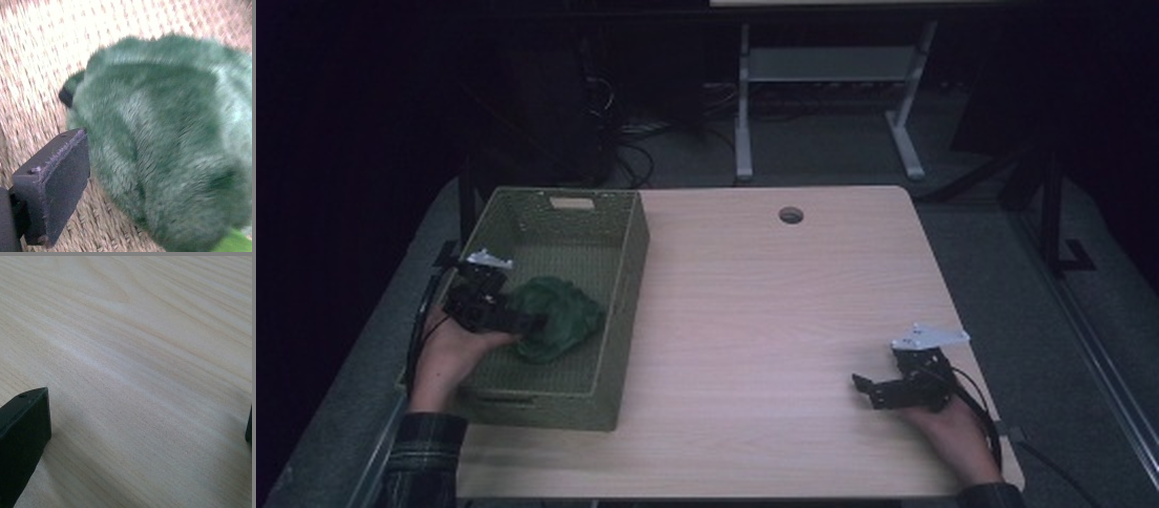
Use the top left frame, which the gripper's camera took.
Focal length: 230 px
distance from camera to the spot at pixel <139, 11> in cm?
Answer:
22.6
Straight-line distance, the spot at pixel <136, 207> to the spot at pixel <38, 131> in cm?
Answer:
11.1
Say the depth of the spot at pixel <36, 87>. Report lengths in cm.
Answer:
21.4
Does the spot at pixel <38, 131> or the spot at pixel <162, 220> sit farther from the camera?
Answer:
spot at pixel <38, 131>
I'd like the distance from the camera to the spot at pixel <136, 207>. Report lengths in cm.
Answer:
13.7
